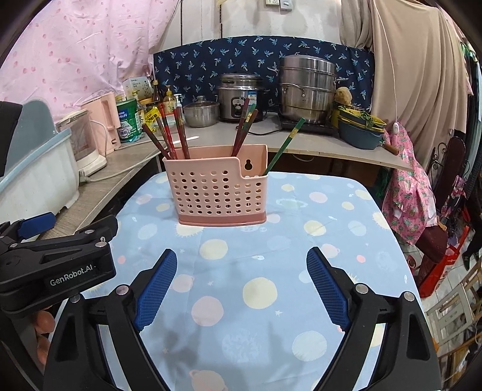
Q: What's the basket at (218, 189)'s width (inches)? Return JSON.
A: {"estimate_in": 7.0}
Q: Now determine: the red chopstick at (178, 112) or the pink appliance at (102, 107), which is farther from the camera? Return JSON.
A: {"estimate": "pink appliance"}
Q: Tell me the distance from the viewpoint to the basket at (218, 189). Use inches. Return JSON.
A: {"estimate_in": 12.8}
